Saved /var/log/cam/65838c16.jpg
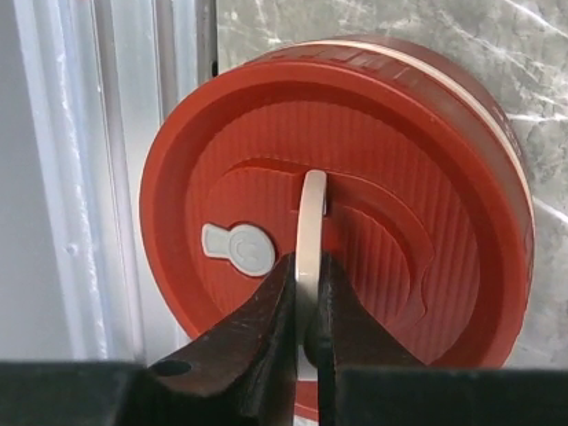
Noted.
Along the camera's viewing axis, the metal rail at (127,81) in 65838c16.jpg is 231 mm out.
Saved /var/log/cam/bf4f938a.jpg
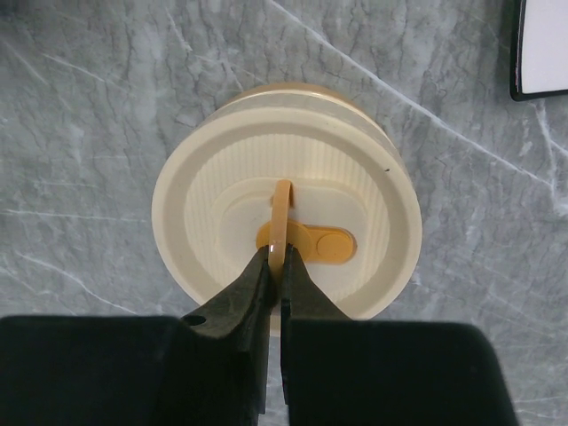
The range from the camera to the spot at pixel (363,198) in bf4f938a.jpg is 137 mm.
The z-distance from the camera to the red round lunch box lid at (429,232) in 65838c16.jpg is 140 mm.
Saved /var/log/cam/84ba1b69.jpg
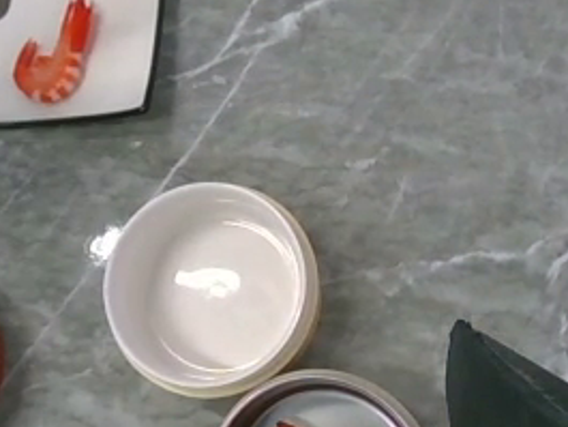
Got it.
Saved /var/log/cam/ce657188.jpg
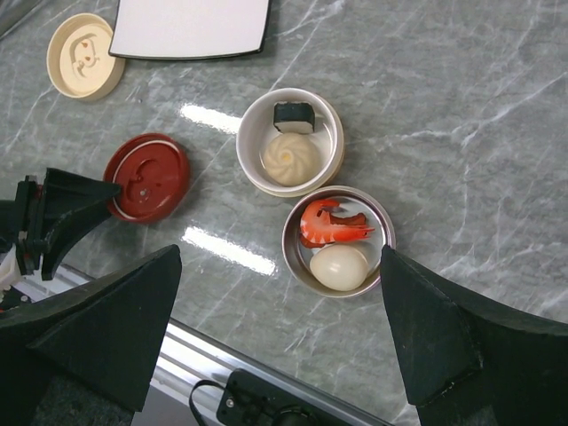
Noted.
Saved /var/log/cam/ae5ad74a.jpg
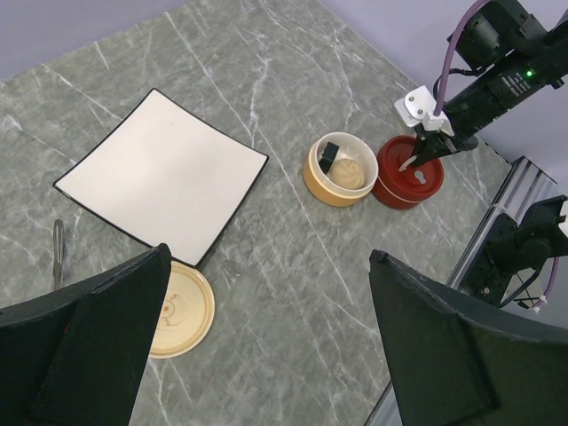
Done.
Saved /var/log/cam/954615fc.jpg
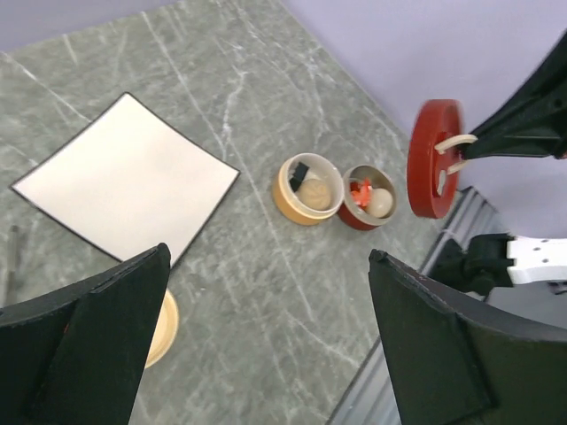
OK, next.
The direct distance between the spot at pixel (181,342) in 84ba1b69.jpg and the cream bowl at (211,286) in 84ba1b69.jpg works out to 36 mm.
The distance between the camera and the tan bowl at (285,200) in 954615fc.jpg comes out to 547 mm.
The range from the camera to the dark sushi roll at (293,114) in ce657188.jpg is 362 mm.
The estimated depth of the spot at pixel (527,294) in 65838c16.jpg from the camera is 135 mm.
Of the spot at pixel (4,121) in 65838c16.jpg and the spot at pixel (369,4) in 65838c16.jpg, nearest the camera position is the spot at pixel (369,4) in 65838c16.jpg.
